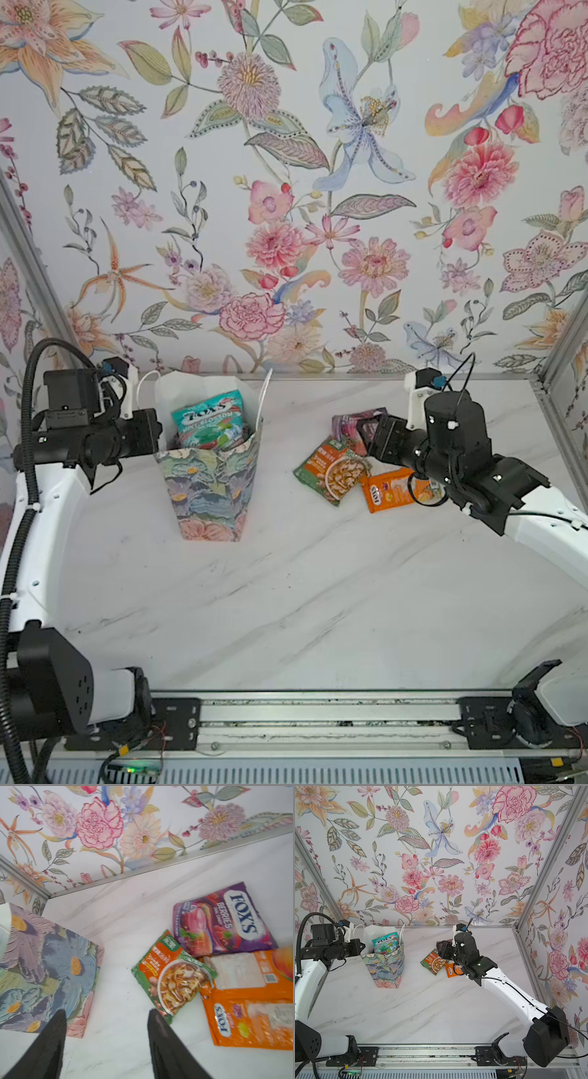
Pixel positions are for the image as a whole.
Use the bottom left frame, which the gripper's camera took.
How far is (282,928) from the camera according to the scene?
1.107 feet

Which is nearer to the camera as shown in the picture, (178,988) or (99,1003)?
(178,988)

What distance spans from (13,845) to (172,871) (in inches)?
22.48

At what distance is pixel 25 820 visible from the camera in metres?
0.417

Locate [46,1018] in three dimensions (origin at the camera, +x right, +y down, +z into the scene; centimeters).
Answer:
(-17.7, 14.4, 26.4)

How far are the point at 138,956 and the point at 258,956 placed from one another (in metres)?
0.214

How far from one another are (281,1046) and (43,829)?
0.683 metres

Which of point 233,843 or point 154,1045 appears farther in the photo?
point 233,843

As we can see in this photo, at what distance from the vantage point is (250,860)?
408 millimetres

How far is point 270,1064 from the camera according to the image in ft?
0.901

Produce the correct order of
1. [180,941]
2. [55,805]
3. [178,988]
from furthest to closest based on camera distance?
[55,805] → [180,941] → [178,988]

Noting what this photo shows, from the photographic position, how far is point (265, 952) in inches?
12.10

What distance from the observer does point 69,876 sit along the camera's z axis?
0.617 meters

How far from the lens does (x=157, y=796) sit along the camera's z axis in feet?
1.272

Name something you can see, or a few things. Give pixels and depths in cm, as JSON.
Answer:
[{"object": "green-and-orange food pouch", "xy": [173, 973], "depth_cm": 34.0}]

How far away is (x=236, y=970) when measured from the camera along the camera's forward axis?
0.305 metres

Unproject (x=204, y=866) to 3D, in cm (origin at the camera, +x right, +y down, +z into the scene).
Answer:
(13.3, -15.1, 44.4)

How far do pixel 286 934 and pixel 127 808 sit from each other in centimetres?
40.5
